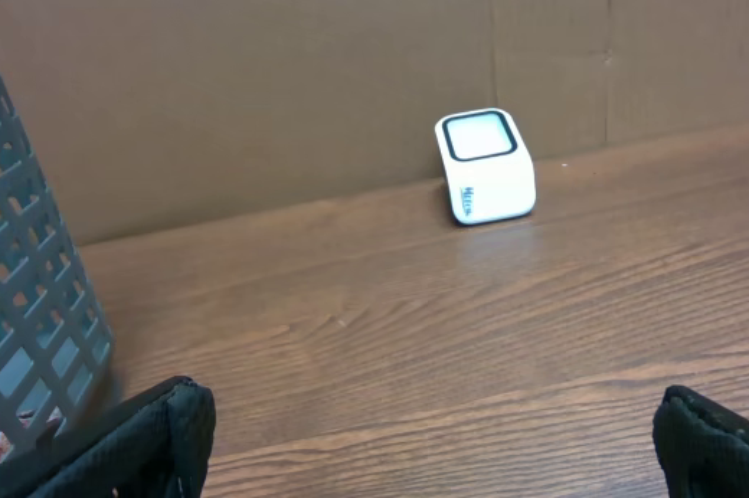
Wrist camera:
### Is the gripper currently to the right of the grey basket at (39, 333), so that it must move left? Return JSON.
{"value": true}

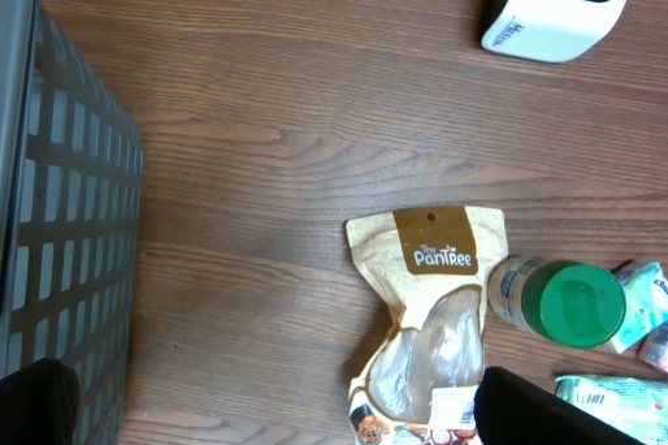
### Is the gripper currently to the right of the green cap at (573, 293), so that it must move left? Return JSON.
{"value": false}

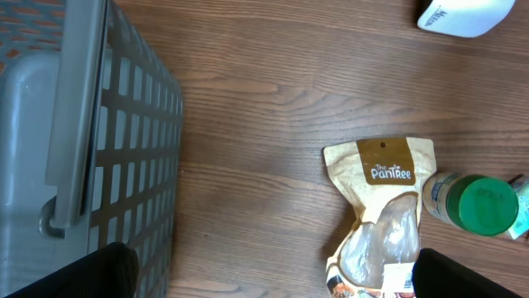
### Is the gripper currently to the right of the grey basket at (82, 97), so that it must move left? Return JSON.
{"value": true}

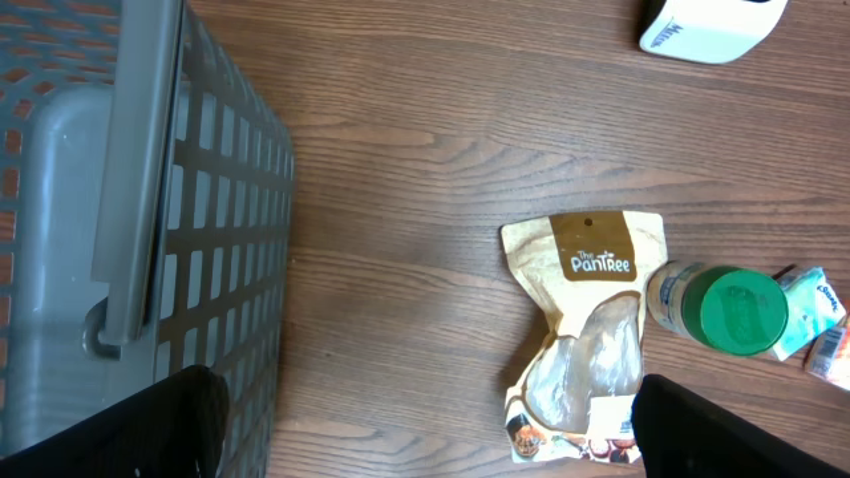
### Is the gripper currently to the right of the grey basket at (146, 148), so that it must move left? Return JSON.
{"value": true}

